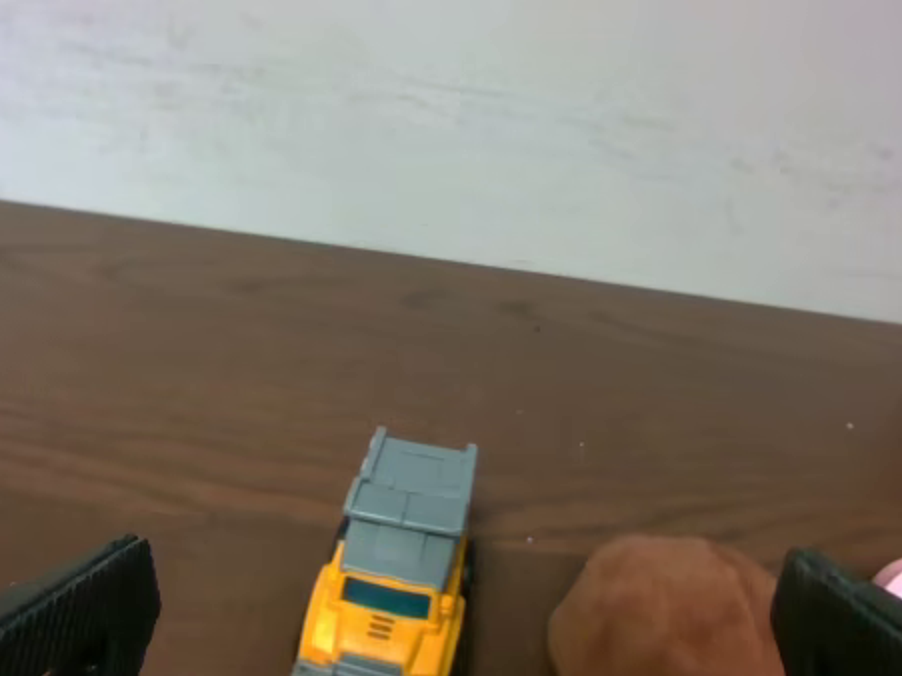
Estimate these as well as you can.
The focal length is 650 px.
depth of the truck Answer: 22.2 cm or so.
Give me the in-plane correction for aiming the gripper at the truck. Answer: About 2.5 cm left and 11.5 cm down.
